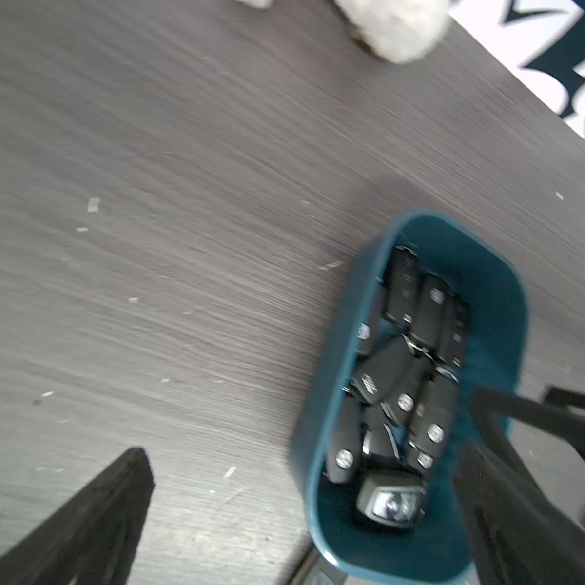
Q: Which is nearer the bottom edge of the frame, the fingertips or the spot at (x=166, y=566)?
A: The spot at (x=166, y=566) is closer to the bottom edge than the fingertips.
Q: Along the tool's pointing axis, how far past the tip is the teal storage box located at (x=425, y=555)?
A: 3.0 inches from the fingertips.
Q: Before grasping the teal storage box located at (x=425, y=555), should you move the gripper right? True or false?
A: True.
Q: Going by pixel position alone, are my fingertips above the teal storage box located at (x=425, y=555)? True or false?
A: True.
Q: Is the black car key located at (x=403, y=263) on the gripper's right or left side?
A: Easy: right.
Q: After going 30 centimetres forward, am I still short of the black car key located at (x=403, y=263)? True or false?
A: False.
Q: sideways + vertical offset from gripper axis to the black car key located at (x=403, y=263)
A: You'd move 3.8 inches right and 1.2 inches down.
